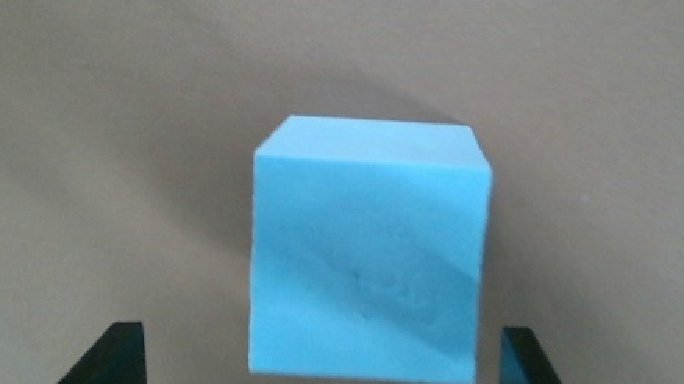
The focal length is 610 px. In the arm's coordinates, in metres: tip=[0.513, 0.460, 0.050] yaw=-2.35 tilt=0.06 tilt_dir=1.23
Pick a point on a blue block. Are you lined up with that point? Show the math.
Blue block: at (369, 208)
Going straight down, the gripper lands at: (328, 337)
Gap right in the image ≈ 0.012 m
Gap up in the image ≈ 0.038 m
Image right, in the arm's axes = (cos(yaw), sin(yaw)) = (cos(-2.35), sin(-2.35)) = (-0.703, -0.711)
Image up, in the arm's axes = (-sin(yaw), cos(yaw)) = (0.711, -0.703)
Move = gap right × image right + gap up × image up = 0.012 × (-0.703, -0.711) + 0.038 × (0.711, -0.703) = (0.019, -0.035) m
Target = tip + move = (0.513, 0.460) + (0.019, -0.035) = (0.532, 0.425) m
Length of the move = √(0.019² + (-0.035)²) = 0.040 m
Lined up (within 0.02 m)? 0.040 ≥ 0.02, so no
